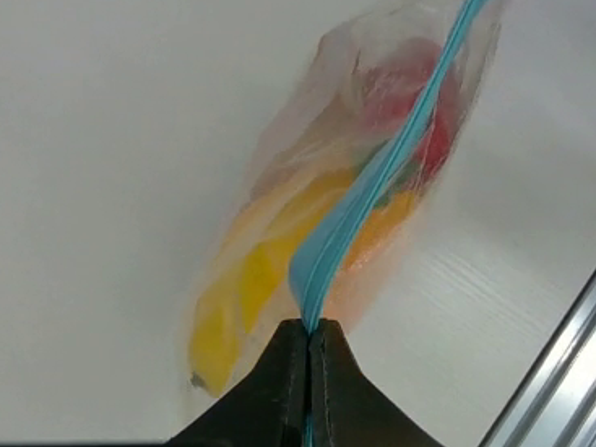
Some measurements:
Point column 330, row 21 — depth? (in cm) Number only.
48.6
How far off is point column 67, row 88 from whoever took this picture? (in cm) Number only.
45.9
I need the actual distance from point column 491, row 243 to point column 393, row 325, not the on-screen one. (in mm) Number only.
96
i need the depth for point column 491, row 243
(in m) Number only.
0.463
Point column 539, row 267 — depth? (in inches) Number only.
18.2
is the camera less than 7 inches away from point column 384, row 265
No.
